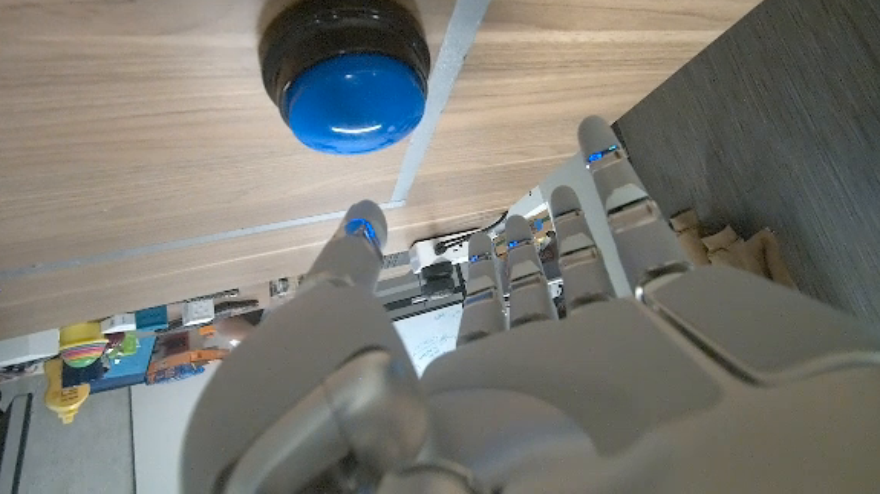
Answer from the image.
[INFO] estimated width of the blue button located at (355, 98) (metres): 0.066
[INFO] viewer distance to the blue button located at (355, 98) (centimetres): 16.2
